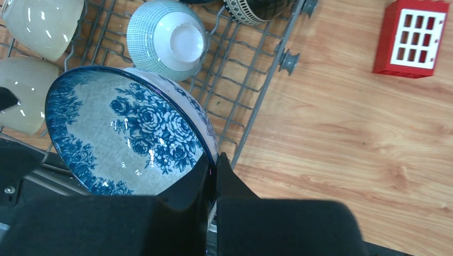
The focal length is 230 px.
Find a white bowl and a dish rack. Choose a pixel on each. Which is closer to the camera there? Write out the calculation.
White bowl: pixel (167, 37), depth ≈ 26.8 cm
Dish rack: pixel (244, 57), depth ≈ 35.7 cm
Depths: 26.8 < 35.7
Closer: white bowl
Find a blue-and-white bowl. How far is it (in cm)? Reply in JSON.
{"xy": [132, 138], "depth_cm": 18.6}
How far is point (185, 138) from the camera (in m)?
0.176
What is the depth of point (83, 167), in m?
0.171
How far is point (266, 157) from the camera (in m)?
0.367
